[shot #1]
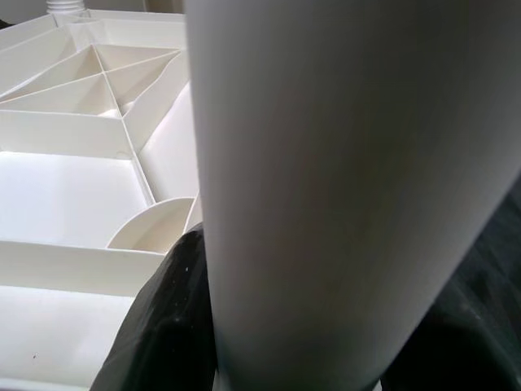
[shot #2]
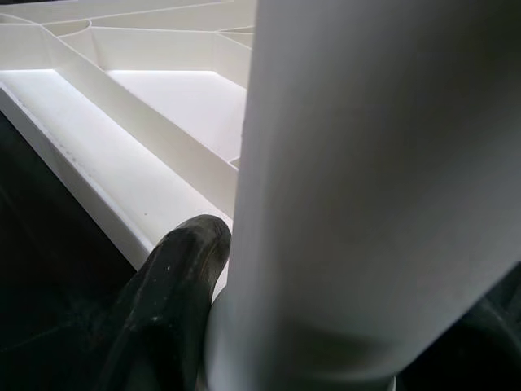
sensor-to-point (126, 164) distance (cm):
17.7
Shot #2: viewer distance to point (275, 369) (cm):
6.1
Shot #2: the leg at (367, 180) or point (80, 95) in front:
leg at (367, 180)
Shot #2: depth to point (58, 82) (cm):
23.9
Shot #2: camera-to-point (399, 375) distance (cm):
6.4
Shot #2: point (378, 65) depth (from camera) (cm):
4.7
